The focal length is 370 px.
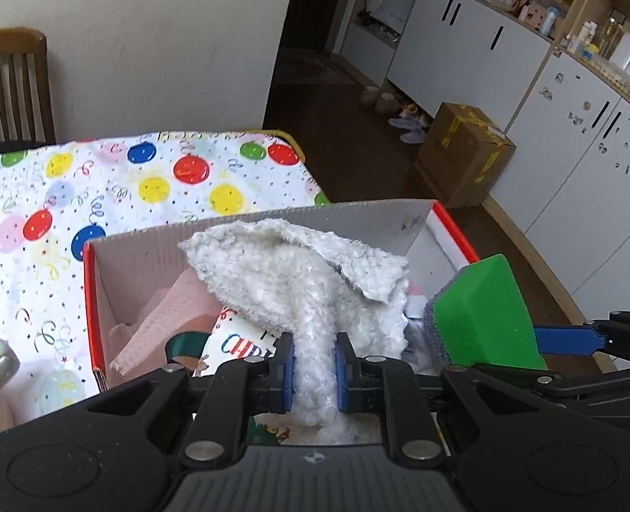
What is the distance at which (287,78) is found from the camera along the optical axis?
7.363ft

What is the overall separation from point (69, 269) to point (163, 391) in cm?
28.0

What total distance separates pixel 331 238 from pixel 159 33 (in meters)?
1.017

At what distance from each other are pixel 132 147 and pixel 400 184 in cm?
153.0

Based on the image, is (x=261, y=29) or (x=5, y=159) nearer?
(x=5, y=159)

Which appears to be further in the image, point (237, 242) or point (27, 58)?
point (27, 58)

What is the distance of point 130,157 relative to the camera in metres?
0.394

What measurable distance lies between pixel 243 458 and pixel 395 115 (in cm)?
243.4

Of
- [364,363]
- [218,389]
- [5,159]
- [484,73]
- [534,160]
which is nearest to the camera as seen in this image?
[218,389]

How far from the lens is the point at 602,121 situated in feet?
3.669

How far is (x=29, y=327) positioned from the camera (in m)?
0.239

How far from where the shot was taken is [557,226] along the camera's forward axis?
1440 millimetres

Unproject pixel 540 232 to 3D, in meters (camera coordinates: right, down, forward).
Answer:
(1.076, -0.108, 1.533)

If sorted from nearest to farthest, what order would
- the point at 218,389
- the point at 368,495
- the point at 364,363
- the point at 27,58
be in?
1. the point at 368,495
2. the point at 218,389
3. the point at 364,363
4. the point at 27,58

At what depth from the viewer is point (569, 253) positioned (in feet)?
4.611

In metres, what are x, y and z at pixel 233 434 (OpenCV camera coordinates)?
(-0.015, 0.034, 0.063)

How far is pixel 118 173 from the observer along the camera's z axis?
36.8 cm

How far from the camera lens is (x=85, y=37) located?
0.738 m

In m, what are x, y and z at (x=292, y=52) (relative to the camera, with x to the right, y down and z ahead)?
(-0.175, -1.559, 2.537)

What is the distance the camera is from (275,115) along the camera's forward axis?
1.907 m

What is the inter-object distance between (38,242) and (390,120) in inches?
84.34

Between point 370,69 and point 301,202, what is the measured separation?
93.11 inches

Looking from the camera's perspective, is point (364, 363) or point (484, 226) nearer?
point (364, 363)
